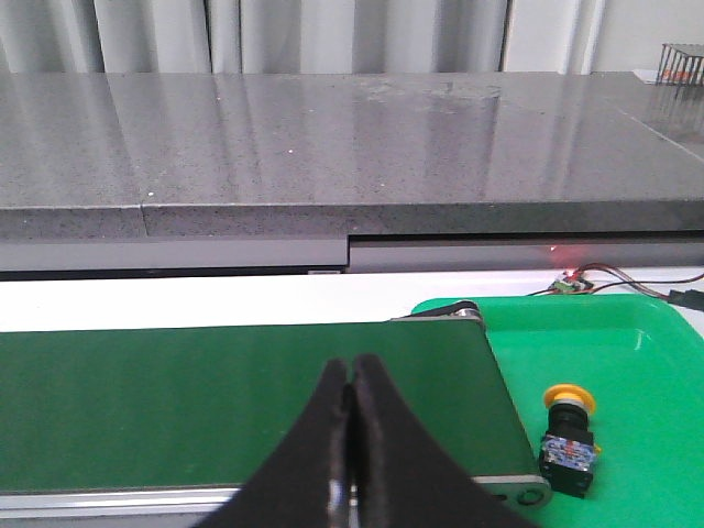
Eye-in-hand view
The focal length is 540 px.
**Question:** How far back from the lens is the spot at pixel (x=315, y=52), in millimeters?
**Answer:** 1083 mm

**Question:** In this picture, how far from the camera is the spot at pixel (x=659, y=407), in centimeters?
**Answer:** 46.0 cm

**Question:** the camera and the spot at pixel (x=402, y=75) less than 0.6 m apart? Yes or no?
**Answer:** No

